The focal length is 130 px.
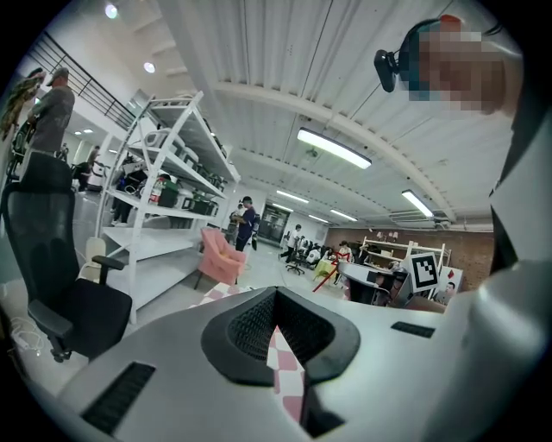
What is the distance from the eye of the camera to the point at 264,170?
4.134 metres

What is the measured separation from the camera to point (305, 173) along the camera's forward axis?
3.339 meters

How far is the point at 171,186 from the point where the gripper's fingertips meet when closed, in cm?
140.0

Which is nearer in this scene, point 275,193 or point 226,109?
point 226,109

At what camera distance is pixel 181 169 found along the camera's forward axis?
1013mm

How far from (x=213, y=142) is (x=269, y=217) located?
429.6 cm

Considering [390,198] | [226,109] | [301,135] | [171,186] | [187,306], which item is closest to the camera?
[171,186]

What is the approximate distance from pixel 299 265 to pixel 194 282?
156.88 inches

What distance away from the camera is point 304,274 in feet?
13.570

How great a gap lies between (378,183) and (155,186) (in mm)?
3797

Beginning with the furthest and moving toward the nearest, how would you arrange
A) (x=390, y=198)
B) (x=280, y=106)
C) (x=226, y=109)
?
1. (x=390, y=198)
2. (x=226, y=109)
3. (x=280, y=106)

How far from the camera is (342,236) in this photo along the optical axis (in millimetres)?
4851

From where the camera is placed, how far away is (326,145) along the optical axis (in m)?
1.655

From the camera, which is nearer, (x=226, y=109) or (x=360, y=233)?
(x=226, y=109)

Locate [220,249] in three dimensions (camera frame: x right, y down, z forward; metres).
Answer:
(-0.908, 0.456, 2.049)

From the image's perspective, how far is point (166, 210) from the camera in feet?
3.073

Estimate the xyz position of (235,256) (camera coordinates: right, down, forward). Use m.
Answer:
(-0.669, 0.574, 2.088)

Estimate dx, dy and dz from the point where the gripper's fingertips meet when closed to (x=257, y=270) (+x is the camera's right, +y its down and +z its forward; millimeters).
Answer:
(-466, 1195, 3137)

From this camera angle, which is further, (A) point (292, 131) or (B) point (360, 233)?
(B) point (360, 233)

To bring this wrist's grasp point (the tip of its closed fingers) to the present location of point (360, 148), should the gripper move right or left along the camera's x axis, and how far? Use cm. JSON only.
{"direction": "right", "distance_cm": 145.0}

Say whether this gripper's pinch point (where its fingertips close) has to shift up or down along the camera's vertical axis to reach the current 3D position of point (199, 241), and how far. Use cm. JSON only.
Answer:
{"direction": "down", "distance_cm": 22.8}

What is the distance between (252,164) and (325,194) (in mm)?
2651

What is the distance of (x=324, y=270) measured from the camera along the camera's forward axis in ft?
11.273

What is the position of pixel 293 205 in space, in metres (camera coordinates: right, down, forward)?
(0.714, -0.641, 4.971)

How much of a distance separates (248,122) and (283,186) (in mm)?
2857

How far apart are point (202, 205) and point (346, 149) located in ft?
7.143

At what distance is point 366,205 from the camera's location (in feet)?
11.414
